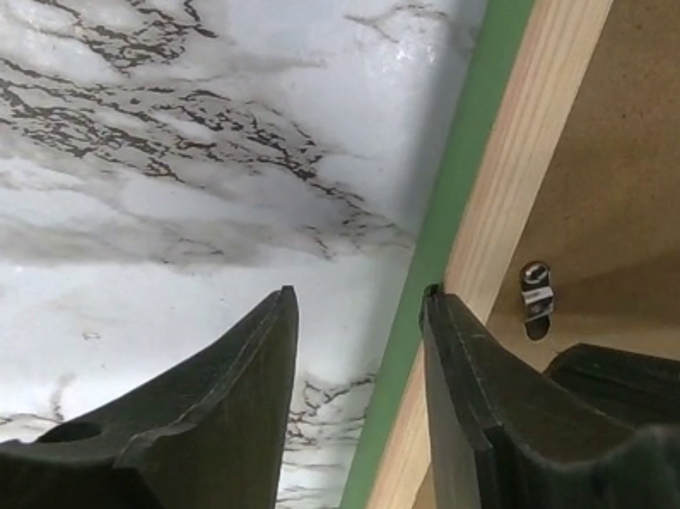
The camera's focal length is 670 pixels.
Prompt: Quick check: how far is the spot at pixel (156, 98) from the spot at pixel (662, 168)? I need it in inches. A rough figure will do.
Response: 4

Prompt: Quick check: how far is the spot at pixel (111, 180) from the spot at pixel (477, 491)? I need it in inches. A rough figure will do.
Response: 4

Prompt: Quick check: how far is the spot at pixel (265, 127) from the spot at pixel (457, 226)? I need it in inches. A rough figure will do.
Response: 2

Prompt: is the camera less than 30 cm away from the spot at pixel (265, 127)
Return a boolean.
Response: true

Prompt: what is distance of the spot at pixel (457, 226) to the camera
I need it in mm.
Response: 142

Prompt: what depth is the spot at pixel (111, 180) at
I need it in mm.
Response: 143

